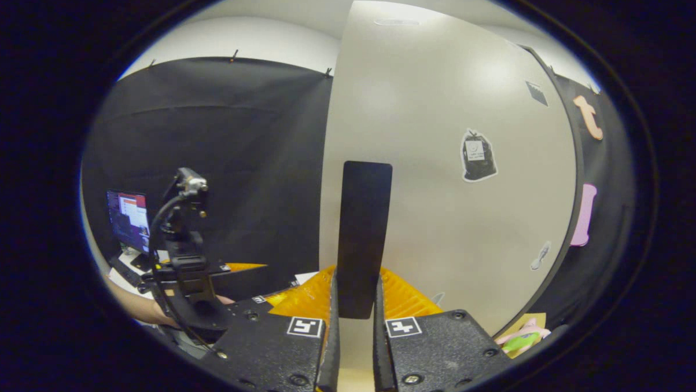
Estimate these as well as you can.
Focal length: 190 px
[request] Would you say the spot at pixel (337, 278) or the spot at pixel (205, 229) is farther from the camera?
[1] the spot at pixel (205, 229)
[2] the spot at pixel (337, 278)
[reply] 1
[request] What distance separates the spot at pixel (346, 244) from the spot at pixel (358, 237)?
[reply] 0.010 m
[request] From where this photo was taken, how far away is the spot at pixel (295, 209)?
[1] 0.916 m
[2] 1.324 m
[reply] 1
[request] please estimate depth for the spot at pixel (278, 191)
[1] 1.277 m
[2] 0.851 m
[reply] 2
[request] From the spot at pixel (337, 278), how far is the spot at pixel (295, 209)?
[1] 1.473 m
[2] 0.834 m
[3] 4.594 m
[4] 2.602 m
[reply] 2
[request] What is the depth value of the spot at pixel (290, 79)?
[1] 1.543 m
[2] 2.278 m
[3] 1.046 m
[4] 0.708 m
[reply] 4
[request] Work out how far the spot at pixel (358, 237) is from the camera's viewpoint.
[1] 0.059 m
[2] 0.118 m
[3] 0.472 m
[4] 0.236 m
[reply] 2
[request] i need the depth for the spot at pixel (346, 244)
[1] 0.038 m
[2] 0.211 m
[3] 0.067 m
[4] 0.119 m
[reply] 4
